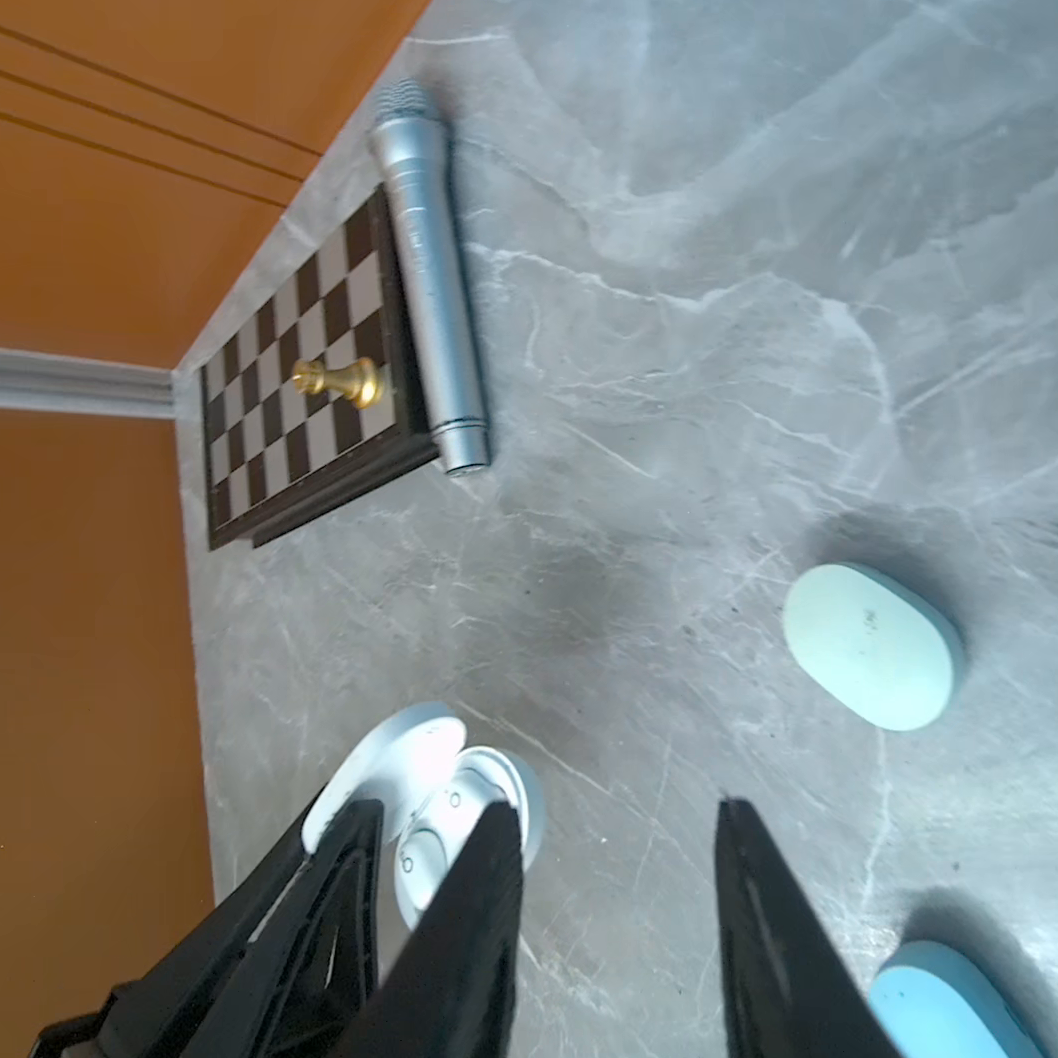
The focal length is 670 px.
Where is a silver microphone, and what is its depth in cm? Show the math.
Location: (409, 133)
Edge pixels: (396, 83), (477, 468)
Size in pixels = √((477 - 396)² + (468 - 83)²) = 393 px
True size ≈ 22.6 cm
Depth = focal length · true size / size in pixels = 670 · 22.6 / 393 = 38.5 cm
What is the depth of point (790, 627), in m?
0.24
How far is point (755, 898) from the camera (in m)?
0.07
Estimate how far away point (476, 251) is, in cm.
41.3
